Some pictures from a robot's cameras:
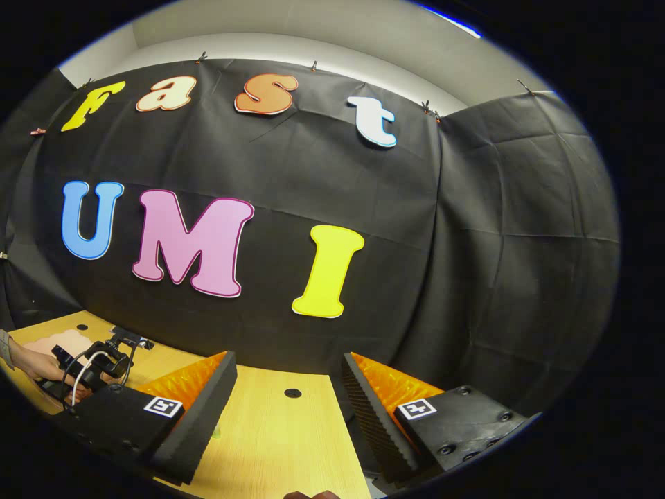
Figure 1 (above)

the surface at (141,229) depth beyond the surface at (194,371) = 38.6 cm
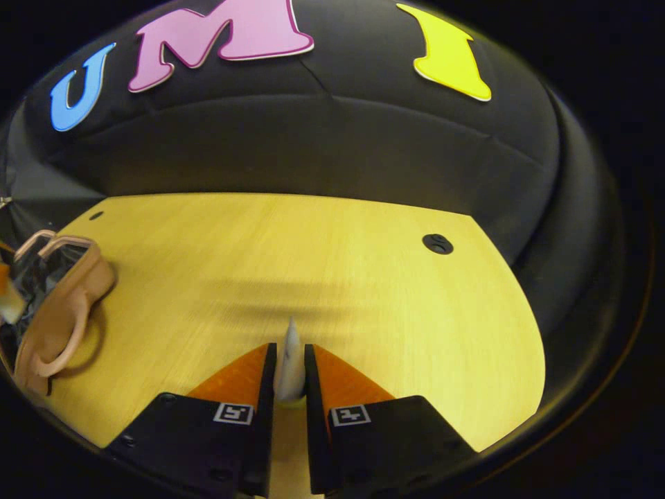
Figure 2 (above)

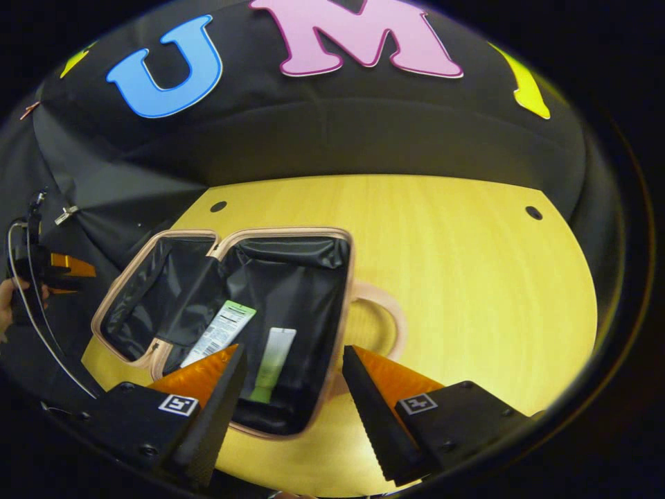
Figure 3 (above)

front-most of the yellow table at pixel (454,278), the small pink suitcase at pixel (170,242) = The yellow table
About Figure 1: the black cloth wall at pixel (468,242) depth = 58.3 cm
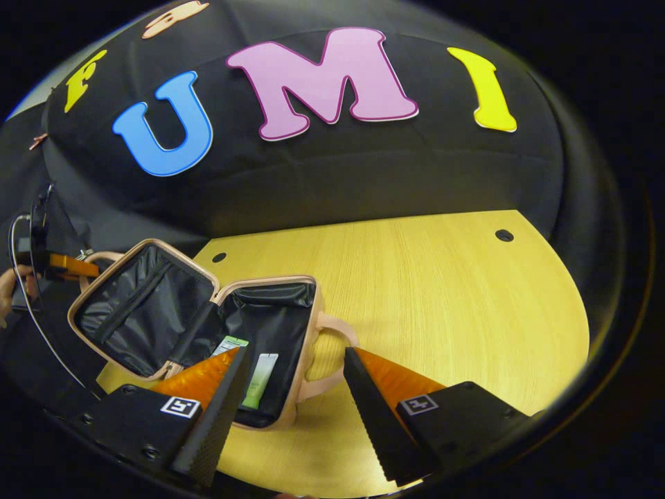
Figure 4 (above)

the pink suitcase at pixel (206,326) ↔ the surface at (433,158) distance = 65.5 cm
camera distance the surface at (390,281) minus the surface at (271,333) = 8.6 cm
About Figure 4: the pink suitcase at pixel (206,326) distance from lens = 34.9 cm
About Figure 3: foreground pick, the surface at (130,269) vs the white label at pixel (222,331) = The white label at pixel (222,331)
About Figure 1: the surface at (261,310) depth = 59.7 cm
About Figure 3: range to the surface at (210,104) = 34.4 cm
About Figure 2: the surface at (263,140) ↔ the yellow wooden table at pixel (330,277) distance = 29.4 cm
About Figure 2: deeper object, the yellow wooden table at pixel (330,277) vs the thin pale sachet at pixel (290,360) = The yellow wooden table
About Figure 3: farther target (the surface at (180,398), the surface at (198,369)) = The surface at (198,369)
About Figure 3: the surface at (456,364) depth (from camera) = 23.4 cm
